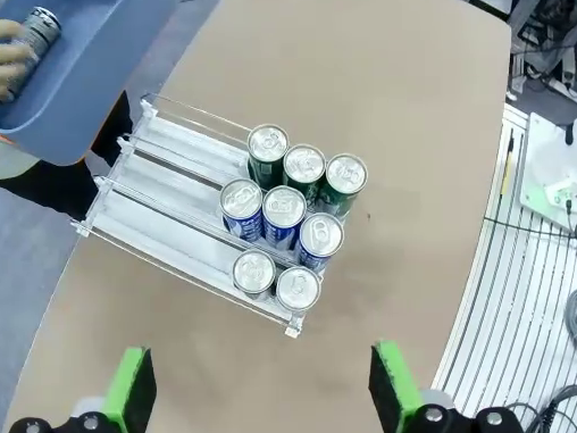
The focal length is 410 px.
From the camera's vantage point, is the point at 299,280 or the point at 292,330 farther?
the point at 292,330

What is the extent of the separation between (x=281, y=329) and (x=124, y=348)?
238 mm

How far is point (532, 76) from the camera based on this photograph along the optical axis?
174.5 cm

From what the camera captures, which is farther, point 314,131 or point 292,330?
point 314,131

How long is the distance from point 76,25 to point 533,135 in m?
0.934

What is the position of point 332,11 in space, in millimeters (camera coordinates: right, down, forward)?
(92, -407, 745)

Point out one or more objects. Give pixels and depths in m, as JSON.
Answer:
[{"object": "cans", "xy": [290, 216], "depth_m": 0.476}, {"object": "dispenser", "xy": [172, 247], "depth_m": 0.598}]

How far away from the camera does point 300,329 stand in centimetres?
56.4

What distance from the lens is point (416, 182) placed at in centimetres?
65.2

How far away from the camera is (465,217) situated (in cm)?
63.9

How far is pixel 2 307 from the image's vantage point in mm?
1374

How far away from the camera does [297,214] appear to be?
477 millimetres

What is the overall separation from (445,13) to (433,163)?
0.374 metres

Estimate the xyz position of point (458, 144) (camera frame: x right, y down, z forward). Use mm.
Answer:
(301, -127, 676)

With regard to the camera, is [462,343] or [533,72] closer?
[462,343]

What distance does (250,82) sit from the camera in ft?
2.260

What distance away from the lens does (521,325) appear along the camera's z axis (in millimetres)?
722

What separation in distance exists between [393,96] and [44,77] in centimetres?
56.0
